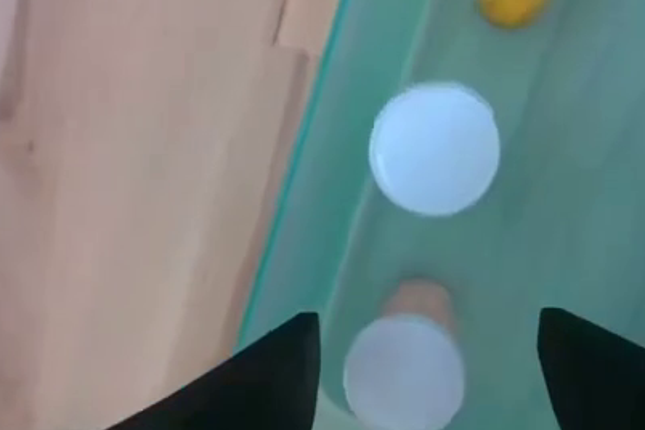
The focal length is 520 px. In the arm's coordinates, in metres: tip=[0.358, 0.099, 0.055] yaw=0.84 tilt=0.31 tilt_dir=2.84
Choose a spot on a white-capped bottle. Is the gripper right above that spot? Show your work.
White-capped bottle: at (406, 374)
Where the gripper would land: (426, 333)
Offset right in the picture ≈ -0.005 m
Offset up in the picture ≈ -0.008 m
Picture right, in the arm's axes = (cos(yaw), sin(yaw)) = (cos(0.84), sin(0.84)) = (0.667, 0.745)
Picture up, in the arm's axes = (-sin(yaw), cos(yaw)) = (-0.745, 0.667)
Move = offset right × picture right + offset up × picture up = -0.005 × (0.667, 0.745) + (-0.008) × (-0.745, 0.667) = (0.003, -0.009) m
Goal = tip + move = (0.358, 0.099) + (0.003, -0.009) = (0.361, 0.090) m
Length of the move = √(0.003² + (-0.009)²) = 0.009 m
Lined up (within 0.02 m)? 0.009 < 0.02, so yes
